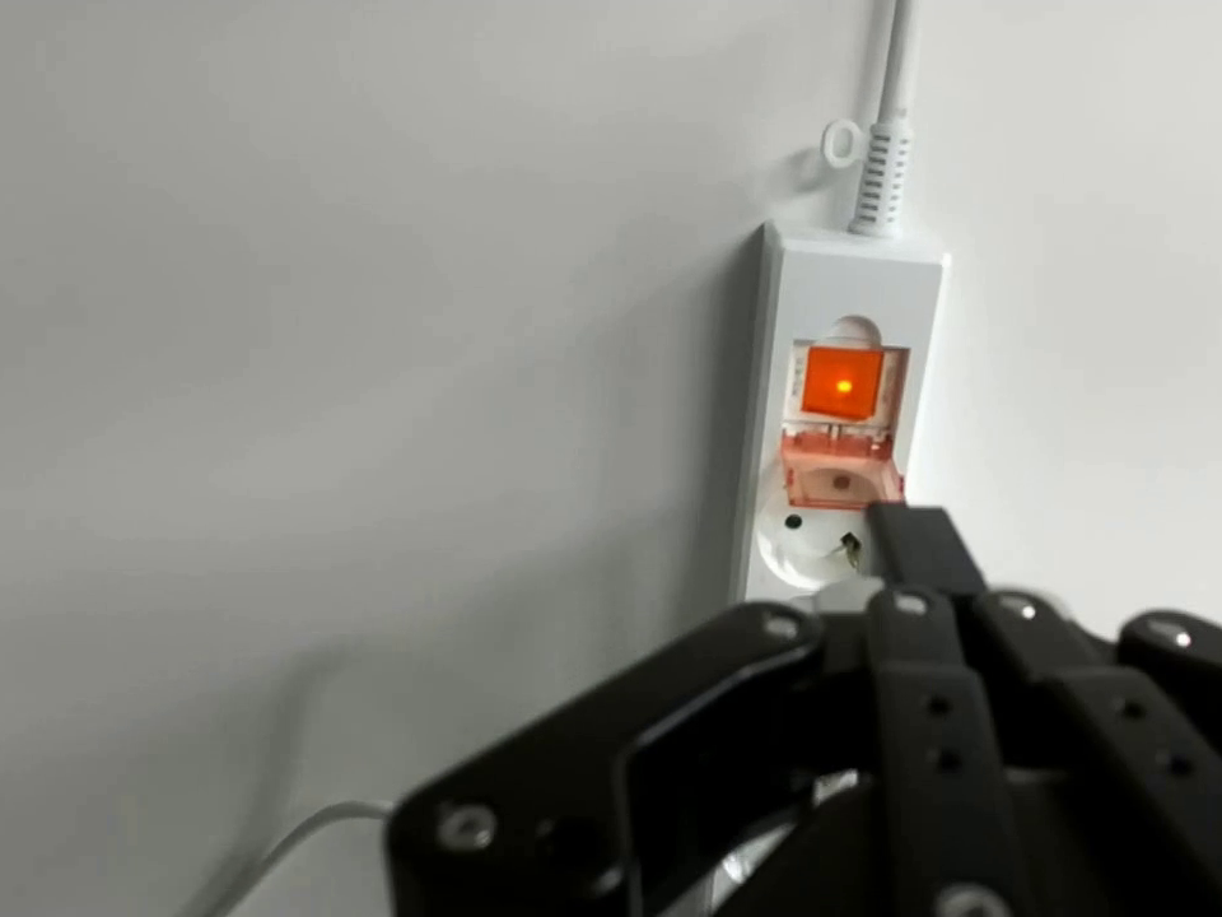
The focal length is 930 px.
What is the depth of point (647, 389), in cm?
29.8
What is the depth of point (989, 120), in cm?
27.1
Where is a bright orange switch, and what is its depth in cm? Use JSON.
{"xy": [843, 371], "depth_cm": 26.5}
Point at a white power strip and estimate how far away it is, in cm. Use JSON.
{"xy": [848, 284], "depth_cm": 24.9}
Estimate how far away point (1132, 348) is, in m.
0.302
